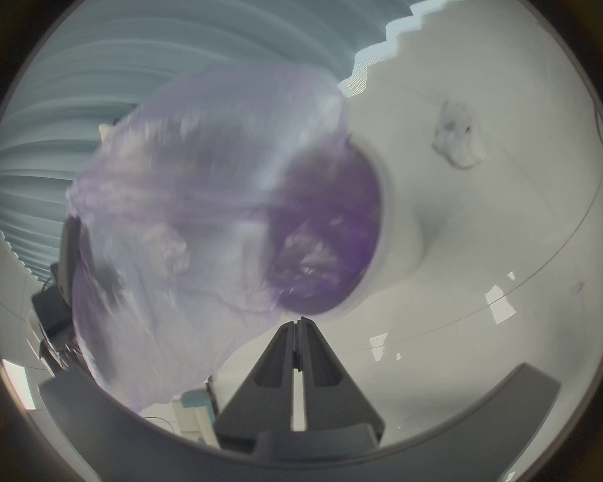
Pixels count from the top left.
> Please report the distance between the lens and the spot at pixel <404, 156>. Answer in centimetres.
Maybe 31 centimetres.
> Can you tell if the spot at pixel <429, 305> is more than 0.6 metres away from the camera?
No.
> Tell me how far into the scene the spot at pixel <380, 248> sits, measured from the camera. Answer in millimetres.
The spot at pixel <380, 248> sits about 112 millimetres away.
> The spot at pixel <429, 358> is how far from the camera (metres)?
Close to 0.22 metres.
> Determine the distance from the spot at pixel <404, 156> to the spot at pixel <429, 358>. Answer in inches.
Looks like 17 inches.
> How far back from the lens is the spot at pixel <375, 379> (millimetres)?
Close to 292 millimetres.
